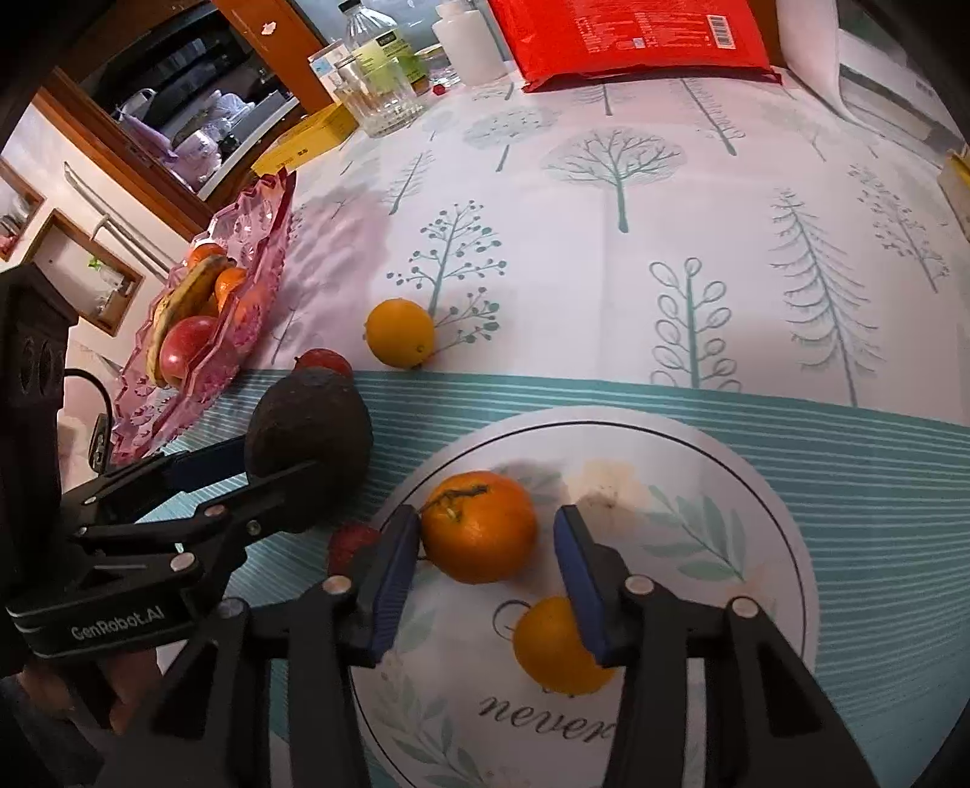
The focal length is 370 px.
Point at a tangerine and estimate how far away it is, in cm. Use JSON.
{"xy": [479, 525], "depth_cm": 10.8}
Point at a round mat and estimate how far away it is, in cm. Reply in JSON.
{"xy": [698, 485], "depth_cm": 11.9}
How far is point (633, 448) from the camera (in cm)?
13.2
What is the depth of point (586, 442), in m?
0.140
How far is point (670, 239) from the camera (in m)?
0.157
